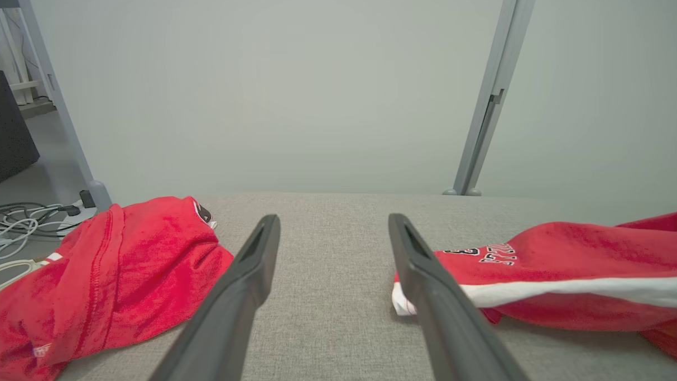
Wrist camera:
how far away is the cloth-covered desk located at [330, 302] from the red shorts located at [570, 257]
A. 8 in B. 17 in C. 12 in
Answer: A.
How far from the camera would you say the cloth-covered desk located at [330, 302] is?
A. 6 in B. 16 in C. 9 in D. 26 in
Answer: C.
Is the red shorts located at [570, 257] more remote from the camera than pixel [222, 237]?
A. No B. Yes
Answer: A.
Quick one: depth of pixel [566, 301]?
A. 13 in B. 41 in C. 7 in D. 23 in
Answer: C.
